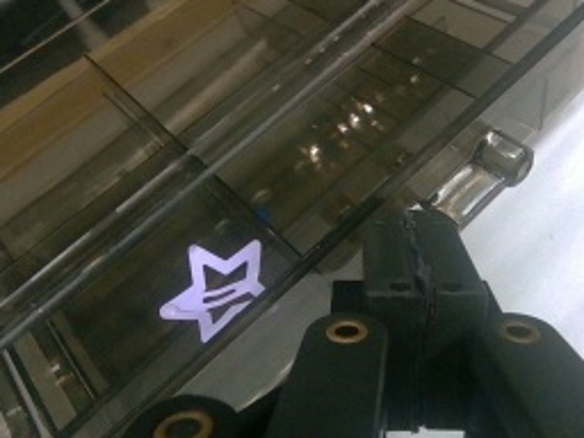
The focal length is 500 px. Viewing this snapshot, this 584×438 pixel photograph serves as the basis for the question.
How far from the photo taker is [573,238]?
6.99 inches

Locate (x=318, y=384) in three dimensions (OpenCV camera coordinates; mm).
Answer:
(3, 21, 62)

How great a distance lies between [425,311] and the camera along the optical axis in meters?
0.07

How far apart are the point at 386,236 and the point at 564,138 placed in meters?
0.15

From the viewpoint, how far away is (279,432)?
0.180ft

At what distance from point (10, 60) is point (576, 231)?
0.23 meters

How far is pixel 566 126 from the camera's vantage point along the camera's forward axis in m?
0.21

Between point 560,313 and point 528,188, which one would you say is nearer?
point 560,313

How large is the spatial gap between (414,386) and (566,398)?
0.03 m

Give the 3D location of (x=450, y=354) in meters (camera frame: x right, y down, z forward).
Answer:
(0.025, 0.022, 0.075)

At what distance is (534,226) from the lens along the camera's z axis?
0.608 ft

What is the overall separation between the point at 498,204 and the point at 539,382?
0.15 m

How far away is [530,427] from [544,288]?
13.5 centimetres

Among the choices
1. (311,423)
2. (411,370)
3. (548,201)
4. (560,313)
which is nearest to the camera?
(311,423)

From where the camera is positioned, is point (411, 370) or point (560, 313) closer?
point (411, 370)

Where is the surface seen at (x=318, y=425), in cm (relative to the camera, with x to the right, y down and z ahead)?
(0.3, 2.4, 5.5)

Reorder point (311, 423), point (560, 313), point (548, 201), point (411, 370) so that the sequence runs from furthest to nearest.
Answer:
point (548, 201)
point (560, 313)
point (411, 370)
point (311, 423)

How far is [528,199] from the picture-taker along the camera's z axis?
0.632 ft

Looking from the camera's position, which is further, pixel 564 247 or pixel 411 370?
pixel 564 247

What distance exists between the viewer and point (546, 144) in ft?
0.67

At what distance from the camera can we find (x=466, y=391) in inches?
2.95

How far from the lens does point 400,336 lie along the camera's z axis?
0.08 metres

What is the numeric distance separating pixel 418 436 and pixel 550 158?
0.416ft
